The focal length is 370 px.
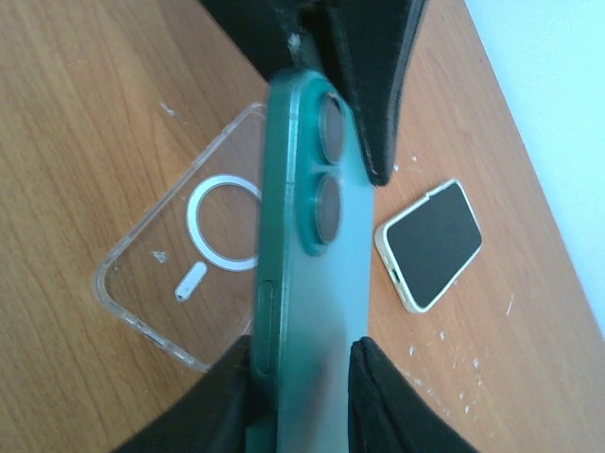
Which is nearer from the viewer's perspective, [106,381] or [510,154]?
[106,381]

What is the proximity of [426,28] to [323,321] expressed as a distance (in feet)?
1.563

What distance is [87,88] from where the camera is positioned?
177 mm

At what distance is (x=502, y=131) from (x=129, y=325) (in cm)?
55.4

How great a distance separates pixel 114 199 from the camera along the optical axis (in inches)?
6.79

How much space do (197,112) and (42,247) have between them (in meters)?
0.108

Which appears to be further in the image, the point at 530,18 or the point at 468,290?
the point at 530,18

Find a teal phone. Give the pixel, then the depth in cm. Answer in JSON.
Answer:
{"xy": [312, 283], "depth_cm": 8.5}

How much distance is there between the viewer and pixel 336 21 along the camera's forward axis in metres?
0.085

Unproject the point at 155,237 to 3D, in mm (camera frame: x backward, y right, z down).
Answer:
(-180, -72, 6)

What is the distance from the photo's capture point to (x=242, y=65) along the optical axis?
245 mm

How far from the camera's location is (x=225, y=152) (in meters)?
0.218

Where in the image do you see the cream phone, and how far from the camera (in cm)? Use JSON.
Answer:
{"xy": [430, 243], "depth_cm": 31.2}

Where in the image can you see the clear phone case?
(161,283)

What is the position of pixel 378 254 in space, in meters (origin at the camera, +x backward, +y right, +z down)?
(-0.283, 0.058, 0.023)

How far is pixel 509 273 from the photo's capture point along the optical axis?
0.429 meters

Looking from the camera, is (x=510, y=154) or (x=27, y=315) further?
(x=510, y=154)

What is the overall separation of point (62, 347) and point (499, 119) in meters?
0.591

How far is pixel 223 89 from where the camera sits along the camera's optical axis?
229 mm

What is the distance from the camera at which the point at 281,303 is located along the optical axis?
2.90 inches
